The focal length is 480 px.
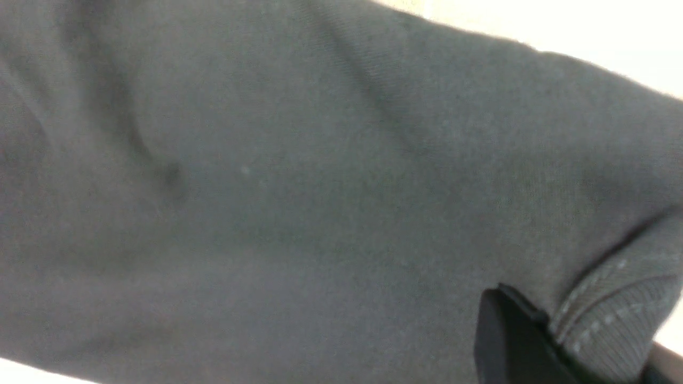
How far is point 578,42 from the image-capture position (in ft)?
0.74

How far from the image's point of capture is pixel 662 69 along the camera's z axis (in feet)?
0.74

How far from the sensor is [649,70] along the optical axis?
22.6 cm

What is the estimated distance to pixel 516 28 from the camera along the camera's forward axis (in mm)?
226

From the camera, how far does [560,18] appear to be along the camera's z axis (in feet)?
0.74

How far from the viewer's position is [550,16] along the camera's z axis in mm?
225

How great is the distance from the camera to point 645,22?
8.79 inches

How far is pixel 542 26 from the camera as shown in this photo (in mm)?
226
